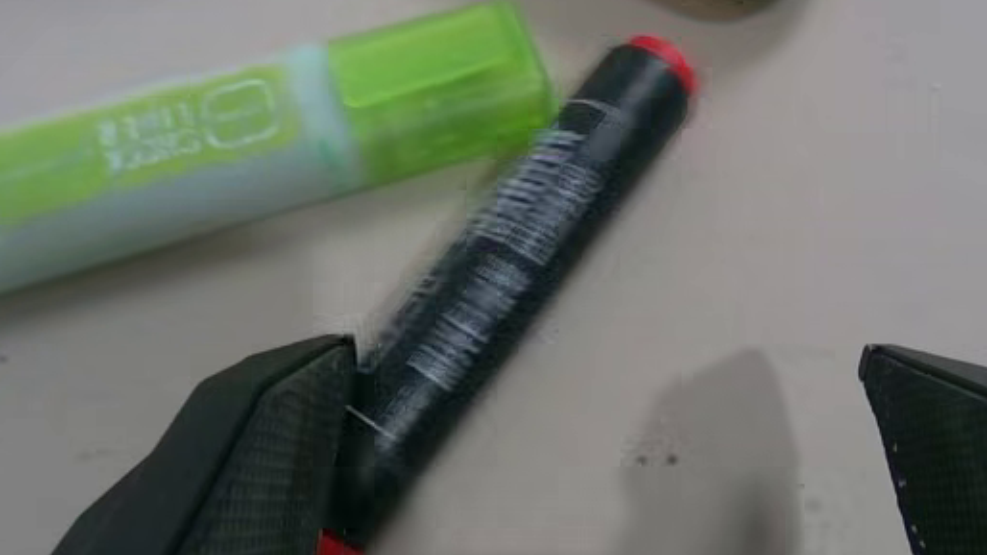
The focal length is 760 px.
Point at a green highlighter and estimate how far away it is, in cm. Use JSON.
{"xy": [70, 193], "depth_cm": 11.1}
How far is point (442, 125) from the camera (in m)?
0.119
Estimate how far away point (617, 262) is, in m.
0.123
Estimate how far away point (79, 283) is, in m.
0.120
